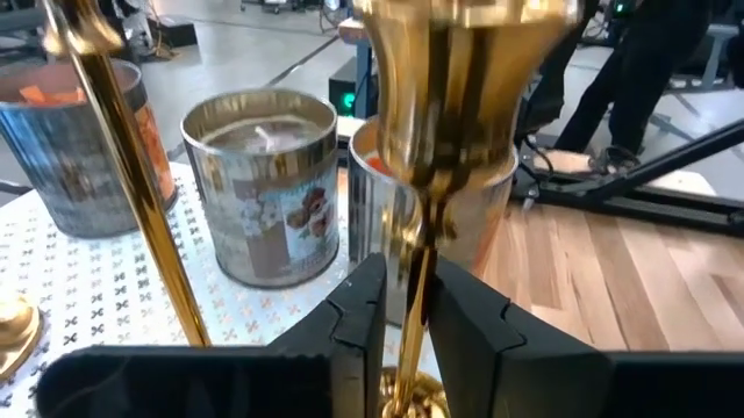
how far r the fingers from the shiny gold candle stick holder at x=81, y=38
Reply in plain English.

My estimate: 0.091 m.

